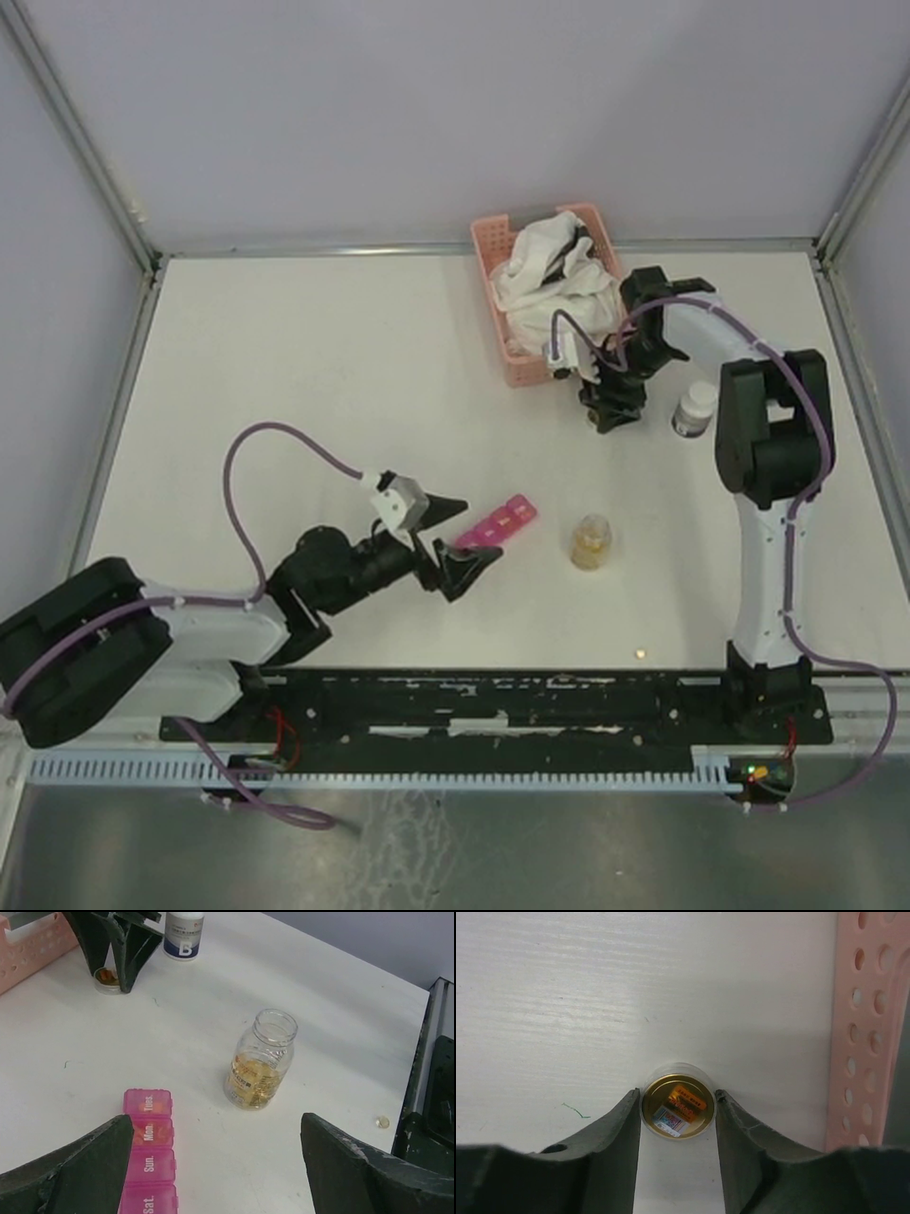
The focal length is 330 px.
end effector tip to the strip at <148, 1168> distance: 4.4 inches
